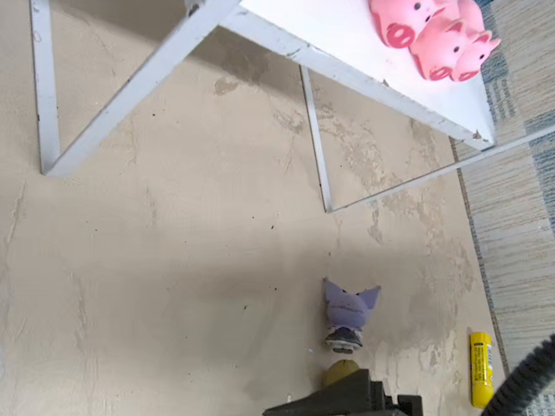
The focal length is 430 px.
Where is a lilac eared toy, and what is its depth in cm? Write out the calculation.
Pixel: (349, 308)
Edges: (342, 352), (350, 293)
Span in the image = sqrt((350 - 342)^2 + (352 - 293)^2) = 60 px
Physical span ≈ 5.1 cm
Distance from the camera = focal length * physical span / span in the image = 430 * 5.1 / 60 = 36.5 cm
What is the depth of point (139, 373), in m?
0.27
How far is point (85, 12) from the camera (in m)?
0.31
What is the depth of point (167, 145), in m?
0.33
